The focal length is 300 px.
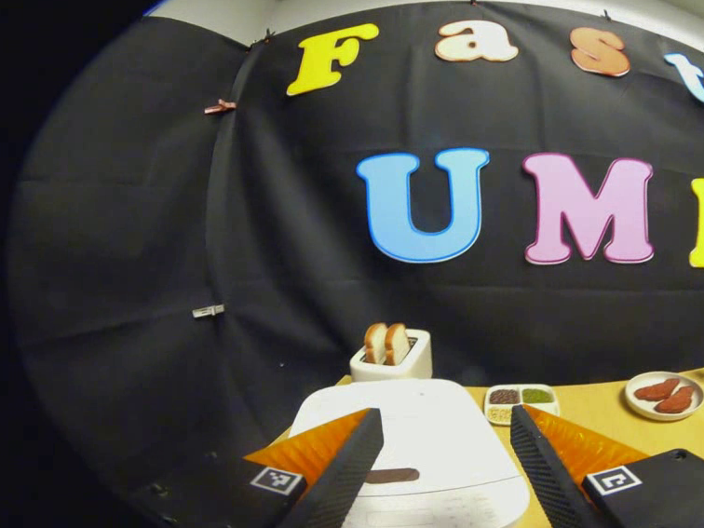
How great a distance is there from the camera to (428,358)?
0.64 metres

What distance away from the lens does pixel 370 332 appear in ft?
1.96

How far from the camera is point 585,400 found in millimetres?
433

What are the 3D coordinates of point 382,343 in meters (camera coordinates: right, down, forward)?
(0.056, 0.183, 0.588)

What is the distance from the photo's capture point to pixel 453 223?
658mm

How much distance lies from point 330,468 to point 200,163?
1005 mm

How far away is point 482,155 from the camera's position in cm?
61.7

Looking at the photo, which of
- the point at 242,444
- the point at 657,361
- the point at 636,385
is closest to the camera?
the point at 636,385

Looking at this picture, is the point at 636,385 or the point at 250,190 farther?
the point at 250,190

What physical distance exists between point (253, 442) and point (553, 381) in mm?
1005

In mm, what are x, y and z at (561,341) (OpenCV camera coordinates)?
(497, 219, 569)

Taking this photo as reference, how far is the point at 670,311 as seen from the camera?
427mm

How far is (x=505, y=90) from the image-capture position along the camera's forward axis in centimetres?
57.5

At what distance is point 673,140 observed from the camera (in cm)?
37.1

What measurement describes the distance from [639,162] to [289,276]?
102.0 cm

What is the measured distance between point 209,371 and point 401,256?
0.72 metres

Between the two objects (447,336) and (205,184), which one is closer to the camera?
(447,336)
